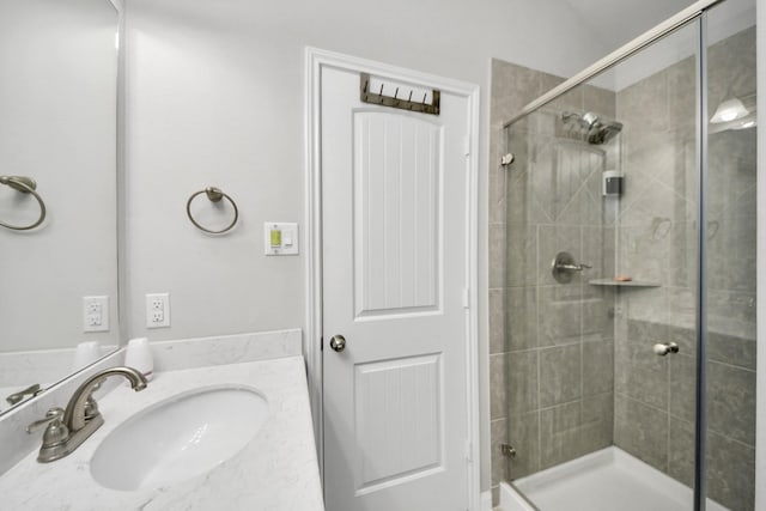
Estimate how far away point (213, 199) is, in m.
1.002
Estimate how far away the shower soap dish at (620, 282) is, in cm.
138.6
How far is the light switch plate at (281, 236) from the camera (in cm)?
110.3
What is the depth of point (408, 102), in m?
1.242
